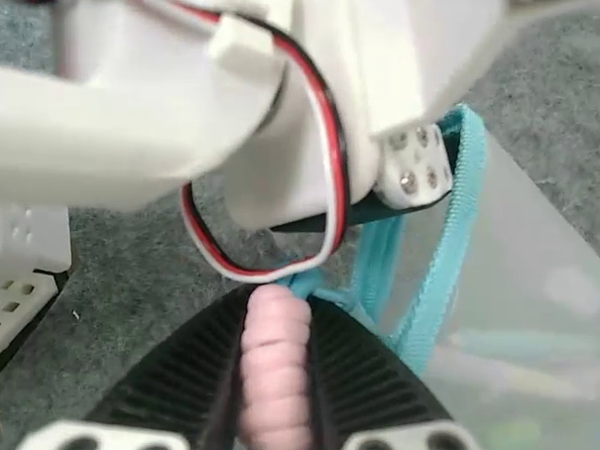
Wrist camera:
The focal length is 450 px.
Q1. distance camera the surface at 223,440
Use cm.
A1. Approx. 8.9 cm.

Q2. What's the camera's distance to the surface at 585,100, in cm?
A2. Approx. 31.2 cm.

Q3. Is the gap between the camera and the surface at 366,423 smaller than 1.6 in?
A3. No.

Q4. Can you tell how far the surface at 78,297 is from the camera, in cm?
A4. Approx. 23.0 cm.

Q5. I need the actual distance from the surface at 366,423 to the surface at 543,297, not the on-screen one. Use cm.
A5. Approx. 24.3 cm.

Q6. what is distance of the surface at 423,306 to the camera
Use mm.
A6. Approx. 115 mm.

